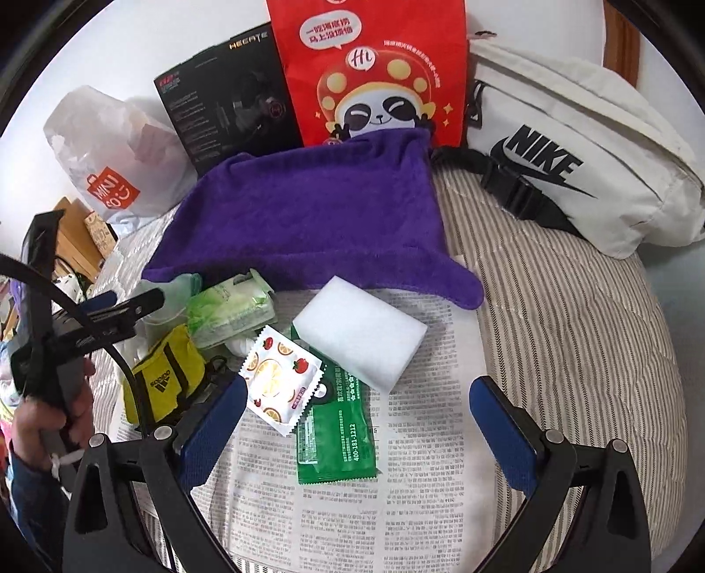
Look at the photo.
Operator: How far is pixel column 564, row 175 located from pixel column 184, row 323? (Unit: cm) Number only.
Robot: 41.3
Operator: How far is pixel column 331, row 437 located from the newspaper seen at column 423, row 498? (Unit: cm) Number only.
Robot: 7.7
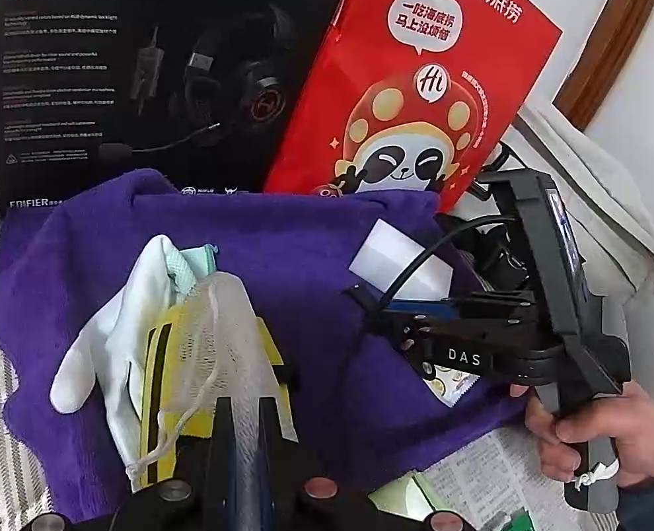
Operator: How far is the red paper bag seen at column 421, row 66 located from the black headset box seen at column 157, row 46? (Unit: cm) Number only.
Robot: 19.7
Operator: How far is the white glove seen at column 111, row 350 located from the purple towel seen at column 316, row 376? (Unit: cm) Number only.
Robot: 12.7
